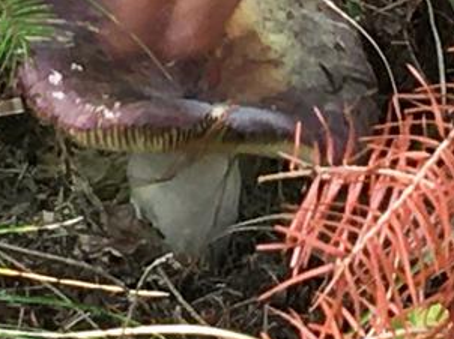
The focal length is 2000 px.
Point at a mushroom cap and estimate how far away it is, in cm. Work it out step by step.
Location: (211, 90)
Endpoints: (24, 66), (373, 84)
Span in the image = √((373 - 24)² + (84 - 66)²) = 349 px
Real span ≈ 12.5 cm
Distance = focal length × real span / span in the image = 2000 × 12.5 / 349 = 71.6 cm
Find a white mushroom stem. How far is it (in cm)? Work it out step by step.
Location: (187, 195)
Endpoints: (127, 171), (236, 216)
Span in the image = √((236 - 127)² + (216 - 171)²) = 118 px
Real span ≈ 4.6 cm
Distance = focal length × real span / span in the image = 2000 × 4.6 / 118 = 78.0 cm
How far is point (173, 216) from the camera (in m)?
0.78
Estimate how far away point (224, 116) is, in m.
0.69
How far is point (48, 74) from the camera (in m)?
0.70
